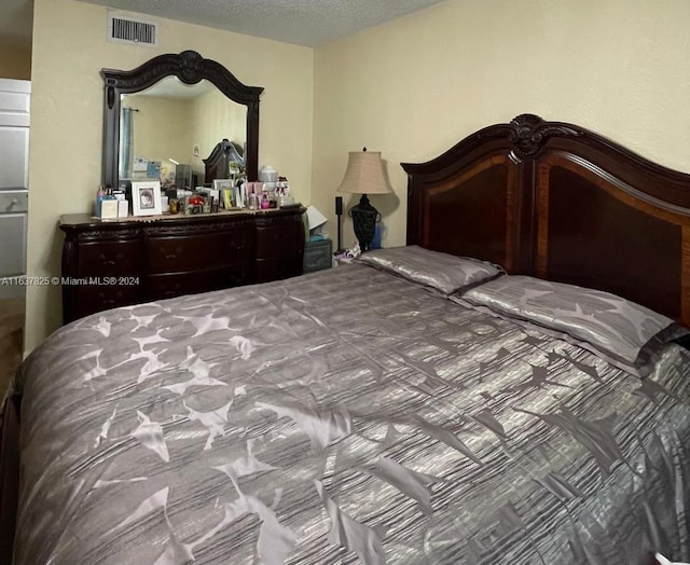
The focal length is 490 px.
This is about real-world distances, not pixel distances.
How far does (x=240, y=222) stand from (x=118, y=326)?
1.73 meters

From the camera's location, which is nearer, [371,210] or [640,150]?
[640,150]

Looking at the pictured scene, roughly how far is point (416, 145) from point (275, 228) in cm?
118

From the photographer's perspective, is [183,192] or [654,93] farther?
[183,192]

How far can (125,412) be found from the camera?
125cm

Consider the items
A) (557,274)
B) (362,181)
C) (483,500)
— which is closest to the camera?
(483,500)

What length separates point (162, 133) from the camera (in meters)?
3.48

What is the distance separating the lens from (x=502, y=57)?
8.82ft

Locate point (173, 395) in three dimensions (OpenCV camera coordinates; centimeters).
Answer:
(-47, 31, 135)

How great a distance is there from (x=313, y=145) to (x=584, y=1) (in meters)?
2.42

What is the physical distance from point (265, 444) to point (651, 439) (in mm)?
1030

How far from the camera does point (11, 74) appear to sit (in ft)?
15.7

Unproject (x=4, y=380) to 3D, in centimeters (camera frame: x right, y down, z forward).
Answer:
(-205, 59, 296)

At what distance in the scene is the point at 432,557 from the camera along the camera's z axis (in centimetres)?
85

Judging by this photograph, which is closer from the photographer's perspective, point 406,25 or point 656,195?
point 656,195

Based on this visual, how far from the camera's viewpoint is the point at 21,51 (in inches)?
184

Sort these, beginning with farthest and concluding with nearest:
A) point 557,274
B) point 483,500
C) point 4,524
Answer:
point 557,274 > point 4,524 > point 483,500

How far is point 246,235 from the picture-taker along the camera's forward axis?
3516mm

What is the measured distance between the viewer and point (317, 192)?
4.29m

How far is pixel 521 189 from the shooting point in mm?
2512

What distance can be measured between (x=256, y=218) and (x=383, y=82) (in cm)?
133

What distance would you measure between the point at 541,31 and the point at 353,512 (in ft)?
8.25

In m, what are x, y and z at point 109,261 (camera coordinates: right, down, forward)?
(-1.42, -0.13, 2.97)
